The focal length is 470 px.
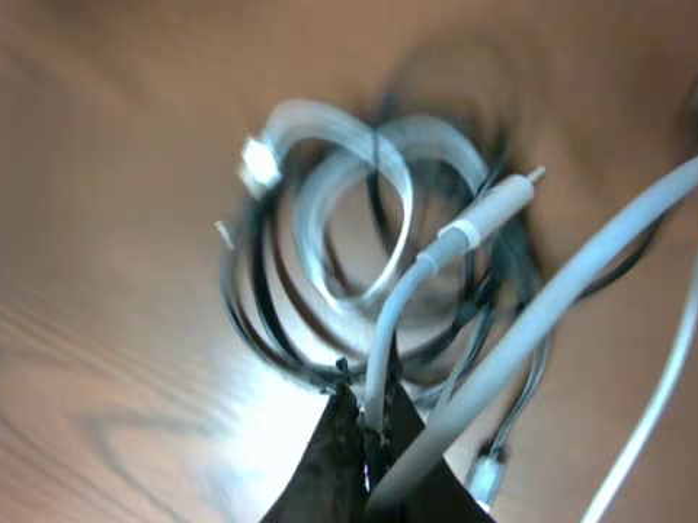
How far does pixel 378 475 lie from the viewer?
67mm

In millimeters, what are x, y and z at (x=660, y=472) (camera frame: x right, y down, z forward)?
(161, 109, 240)

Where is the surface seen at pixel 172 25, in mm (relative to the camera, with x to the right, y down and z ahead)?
(-109, -146, 291)

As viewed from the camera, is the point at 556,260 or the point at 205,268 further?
the point at 205,268

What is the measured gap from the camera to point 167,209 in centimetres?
30.1

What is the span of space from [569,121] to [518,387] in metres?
0.14

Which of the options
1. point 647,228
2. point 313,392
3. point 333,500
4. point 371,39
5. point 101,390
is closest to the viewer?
point 333,500

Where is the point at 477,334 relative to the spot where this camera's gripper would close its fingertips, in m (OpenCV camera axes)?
(0.069, 0.005, 0.161)

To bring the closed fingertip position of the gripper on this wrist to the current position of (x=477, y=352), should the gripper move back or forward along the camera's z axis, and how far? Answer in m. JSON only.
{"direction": "forward", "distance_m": 0.162}

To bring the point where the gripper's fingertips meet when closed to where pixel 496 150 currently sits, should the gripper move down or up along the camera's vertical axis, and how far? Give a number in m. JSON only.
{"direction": "up", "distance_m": 0.094}

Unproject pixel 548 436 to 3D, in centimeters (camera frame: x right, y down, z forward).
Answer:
(10.8, 9.5, 25.3)

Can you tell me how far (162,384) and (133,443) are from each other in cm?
5.0

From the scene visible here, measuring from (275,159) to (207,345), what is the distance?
125 millimetres

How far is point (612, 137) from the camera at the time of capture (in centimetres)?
23.5

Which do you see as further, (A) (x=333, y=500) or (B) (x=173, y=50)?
(B) (x=173, y=50)

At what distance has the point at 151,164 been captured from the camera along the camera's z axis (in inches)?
11.87

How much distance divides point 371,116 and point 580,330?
0.529 feet

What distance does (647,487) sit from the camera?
242mm

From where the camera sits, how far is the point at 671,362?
23.5 cm

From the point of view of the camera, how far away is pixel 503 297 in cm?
25.1

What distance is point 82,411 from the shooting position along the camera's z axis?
0.33 metres

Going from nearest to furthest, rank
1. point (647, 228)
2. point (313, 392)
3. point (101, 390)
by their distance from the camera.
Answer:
1. point (647, 228)
2. point (313, 392)
3. point (101, 390)

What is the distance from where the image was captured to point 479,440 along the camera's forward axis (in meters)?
0.26

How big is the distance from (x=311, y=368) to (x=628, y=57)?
0.24 metres

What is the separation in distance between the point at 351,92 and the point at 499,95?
0.08 metres

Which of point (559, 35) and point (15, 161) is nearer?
point (559, 35)

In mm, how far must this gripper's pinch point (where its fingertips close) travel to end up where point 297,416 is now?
206
